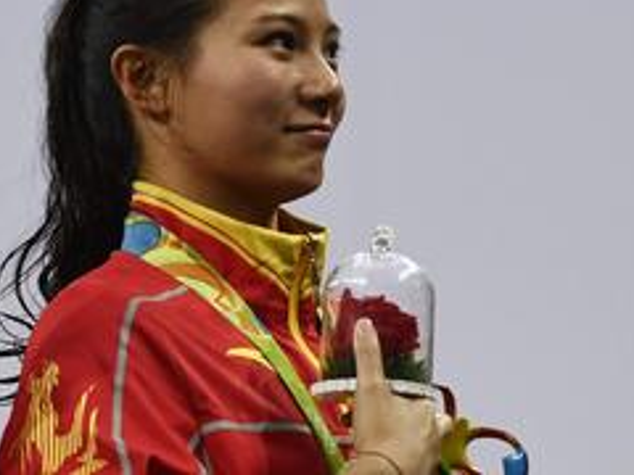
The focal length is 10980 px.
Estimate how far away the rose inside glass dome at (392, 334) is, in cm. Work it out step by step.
Edges: (325, 336), (433, 336)
Actual span ≈ 6.4 cm
Span in pixels = 433 − 325 = 108 px
Distance from the camera = focal length × actual span / span in pixels = 10980 × 6.4 / 108 = 650.7 cm
